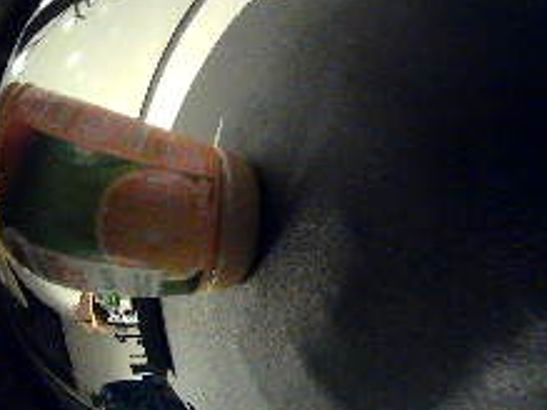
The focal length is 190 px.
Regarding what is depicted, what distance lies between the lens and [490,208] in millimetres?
20

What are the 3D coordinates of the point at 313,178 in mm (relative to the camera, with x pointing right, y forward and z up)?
(12, 58, 8)

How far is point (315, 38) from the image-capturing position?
0.073m

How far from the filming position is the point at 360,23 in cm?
5.2

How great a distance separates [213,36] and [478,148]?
0.760 m

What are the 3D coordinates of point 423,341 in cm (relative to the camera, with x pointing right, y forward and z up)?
(2.9, 2.7, -3.1)

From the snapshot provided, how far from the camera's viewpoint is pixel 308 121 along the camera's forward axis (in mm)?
65

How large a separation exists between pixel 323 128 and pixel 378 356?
6.8 centimetres

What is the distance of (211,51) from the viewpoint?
50.7 centimetres

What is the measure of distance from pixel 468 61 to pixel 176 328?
0.313 m

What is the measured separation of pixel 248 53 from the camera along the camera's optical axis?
15.1 cm

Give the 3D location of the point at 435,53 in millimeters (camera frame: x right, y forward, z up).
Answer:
(40, 28, 41)

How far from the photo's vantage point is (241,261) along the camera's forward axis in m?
0.070

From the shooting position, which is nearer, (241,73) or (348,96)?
(348,96)

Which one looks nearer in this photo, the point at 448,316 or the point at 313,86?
the point at 448,316

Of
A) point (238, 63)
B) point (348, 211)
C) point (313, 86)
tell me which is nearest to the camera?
point (348, 211)

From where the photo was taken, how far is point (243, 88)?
0.127 meters

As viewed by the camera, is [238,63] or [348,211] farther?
[238,63]

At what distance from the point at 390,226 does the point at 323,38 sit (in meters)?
0.090

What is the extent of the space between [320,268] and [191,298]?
5.84 inches

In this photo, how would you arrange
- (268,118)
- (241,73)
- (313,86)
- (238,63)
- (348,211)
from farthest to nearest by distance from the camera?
(238,63)
(241,73)
(268,118)
(313,86)
(348,211)

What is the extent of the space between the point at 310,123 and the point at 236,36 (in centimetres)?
30.4

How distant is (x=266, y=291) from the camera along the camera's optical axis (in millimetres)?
72
